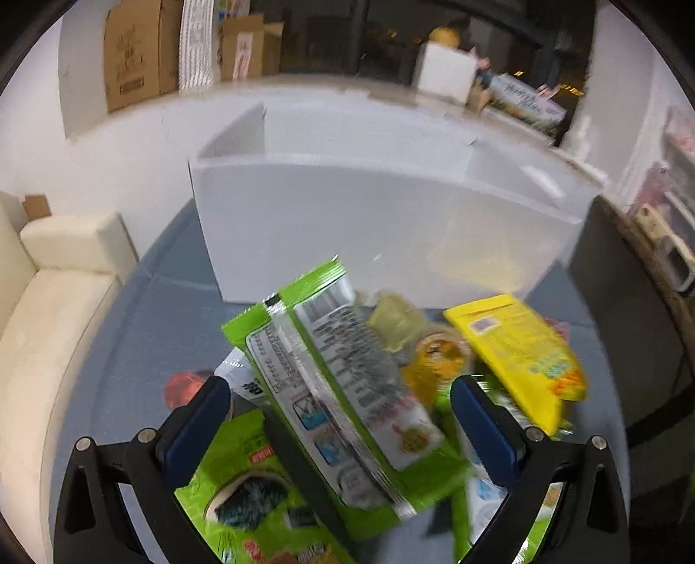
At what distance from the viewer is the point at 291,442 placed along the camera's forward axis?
142mm

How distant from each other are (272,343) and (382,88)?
0.63 metres

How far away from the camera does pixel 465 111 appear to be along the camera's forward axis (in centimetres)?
45.1

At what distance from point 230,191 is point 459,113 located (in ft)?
1.65

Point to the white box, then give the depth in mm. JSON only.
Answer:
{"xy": [348, 226], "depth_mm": 153}

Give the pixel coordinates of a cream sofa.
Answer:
(47, 312)

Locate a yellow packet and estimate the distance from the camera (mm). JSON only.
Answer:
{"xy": [521, 352], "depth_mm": 148}

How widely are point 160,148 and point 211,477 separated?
23.04 inches

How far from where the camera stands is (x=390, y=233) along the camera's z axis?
158 mm

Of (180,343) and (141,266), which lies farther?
(141,266)

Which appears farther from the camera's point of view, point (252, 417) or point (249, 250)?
point (249, 250)

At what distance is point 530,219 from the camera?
14.7cm

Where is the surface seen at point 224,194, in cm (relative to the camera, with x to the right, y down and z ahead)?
(-6.5, -5.9, 13.0)

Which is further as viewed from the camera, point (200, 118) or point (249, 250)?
point (200, 118)

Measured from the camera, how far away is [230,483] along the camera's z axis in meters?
0.11

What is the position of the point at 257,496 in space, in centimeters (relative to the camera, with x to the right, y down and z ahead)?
(-4.6, 10.6, 11.0)

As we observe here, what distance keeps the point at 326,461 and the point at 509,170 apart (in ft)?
1.05

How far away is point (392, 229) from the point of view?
0.16m

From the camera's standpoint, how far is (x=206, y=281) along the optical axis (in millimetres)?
218

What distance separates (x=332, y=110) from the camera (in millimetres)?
256
